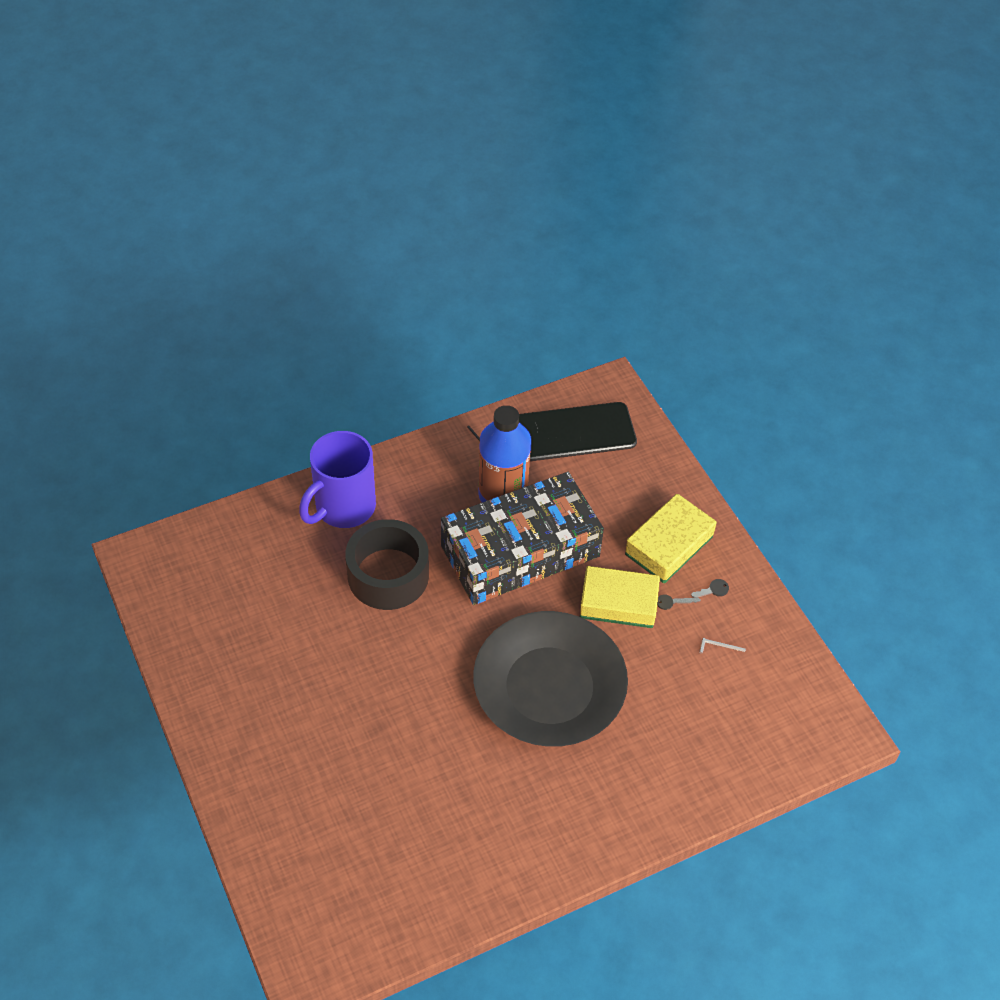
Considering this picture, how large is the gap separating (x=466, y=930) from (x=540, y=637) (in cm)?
35.7

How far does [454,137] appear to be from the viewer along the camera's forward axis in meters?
3.387

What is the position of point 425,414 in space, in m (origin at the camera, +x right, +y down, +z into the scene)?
(-0.144, -0.166, 2.907)

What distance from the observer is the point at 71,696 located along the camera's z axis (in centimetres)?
252.4

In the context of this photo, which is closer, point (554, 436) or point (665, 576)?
point (665, 576)

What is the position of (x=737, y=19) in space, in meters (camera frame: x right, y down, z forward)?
(0.582, -1.177, 3.672)

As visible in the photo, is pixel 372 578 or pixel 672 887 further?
pixel 672 887

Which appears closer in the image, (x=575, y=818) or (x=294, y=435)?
(x=575, y=818)

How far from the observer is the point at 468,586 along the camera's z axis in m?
1.772

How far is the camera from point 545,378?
2.969m

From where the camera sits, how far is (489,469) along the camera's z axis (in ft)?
5.917

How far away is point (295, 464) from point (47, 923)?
0.943 m

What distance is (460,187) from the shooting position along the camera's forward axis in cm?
329.0

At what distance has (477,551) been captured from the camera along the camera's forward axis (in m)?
1.754

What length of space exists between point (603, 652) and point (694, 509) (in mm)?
227

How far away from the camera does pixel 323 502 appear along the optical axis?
1.815 metres

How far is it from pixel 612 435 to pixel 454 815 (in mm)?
559
